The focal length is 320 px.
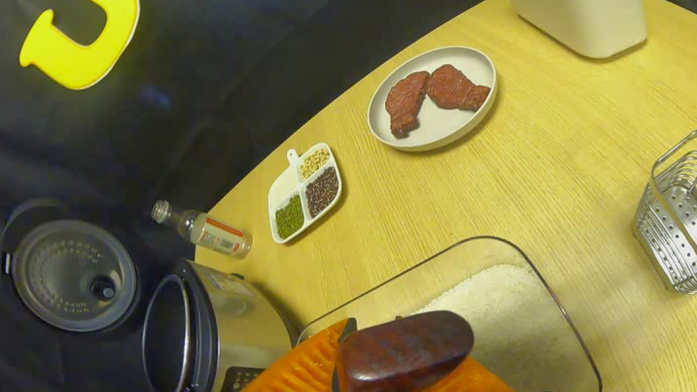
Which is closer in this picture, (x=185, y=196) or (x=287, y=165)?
(x=287, y=165)

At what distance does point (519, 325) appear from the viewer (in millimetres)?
217

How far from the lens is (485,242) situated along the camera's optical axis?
0.28m

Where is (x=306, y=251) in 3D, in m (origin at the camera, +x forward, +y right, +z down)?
(0.459, -0.063, 0.094)

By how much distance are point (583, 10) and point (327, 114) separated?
0.50 metres

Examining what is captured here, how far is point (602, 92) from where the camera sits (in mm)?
249

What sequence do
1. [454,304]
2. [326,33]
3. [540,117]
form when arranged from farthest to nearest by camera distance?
[326,33] → [540,117] → [454,304]

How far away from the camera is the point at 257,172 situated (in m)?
0.69

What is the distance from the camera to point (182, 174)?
2.236 feet

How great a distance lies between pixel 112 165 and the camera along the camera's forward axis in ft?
1.96

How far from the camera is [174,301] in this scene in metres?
0.33

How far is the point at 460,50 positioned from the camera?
1.305 ft

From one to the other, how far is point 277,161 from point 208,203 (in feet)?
0.88

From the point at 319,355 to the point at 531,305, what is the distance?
20.8 centimetres

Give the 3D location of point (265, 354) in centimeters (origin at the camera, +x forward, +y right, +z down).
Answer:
(29.4, -9.5, 19.6)

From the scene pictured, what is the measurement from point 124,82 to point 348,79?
0.49 meters

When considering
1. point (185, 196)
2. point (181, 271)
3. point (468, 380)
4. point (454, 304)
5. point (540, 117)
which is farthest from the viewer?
point (185, 196)

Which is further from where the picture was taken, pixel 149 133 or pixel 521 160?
pixel 149 133

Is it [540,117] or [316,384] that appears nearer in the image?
[316,384]

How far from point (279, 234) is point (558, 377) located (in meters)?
0.45

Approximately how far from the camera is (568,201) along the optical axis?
242 millimetres

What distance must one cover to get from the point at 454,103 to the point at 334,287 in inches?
12.37

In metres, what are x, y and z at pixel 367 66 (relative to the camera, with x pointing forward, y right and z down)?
(0.609, 0.036, -0.310)
